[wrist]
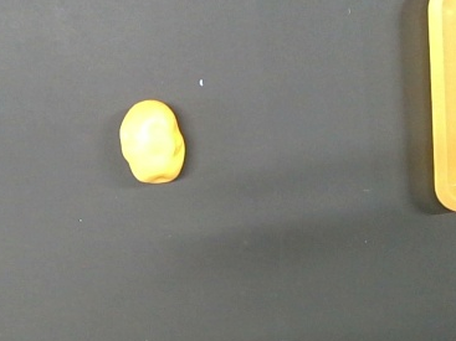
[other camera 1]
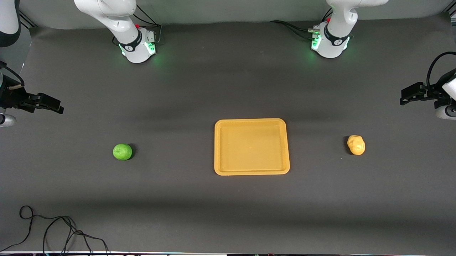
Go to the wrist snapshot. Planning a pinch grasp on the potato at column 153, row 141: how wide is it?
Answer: 67 mm
